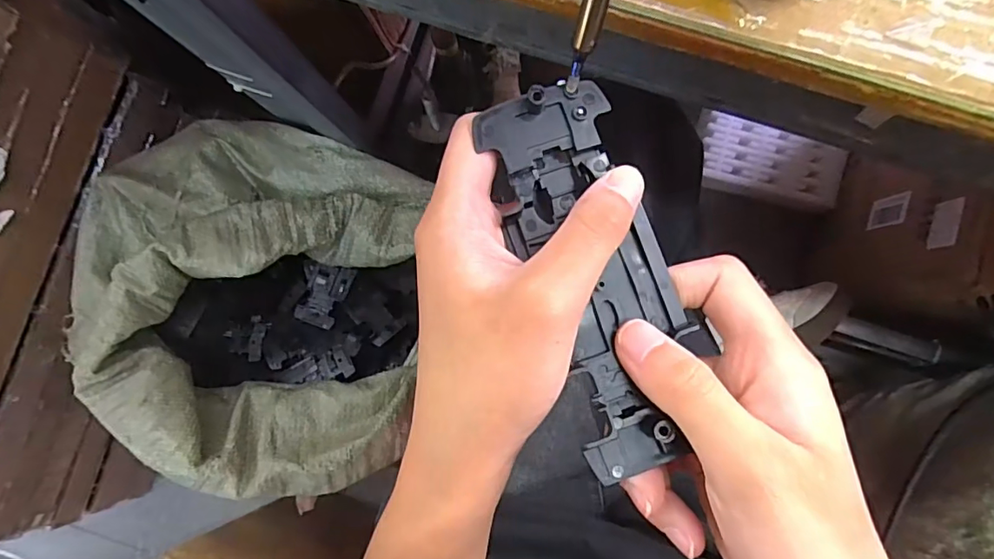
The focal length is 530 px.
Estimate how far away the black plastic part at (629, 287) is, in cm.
17.3
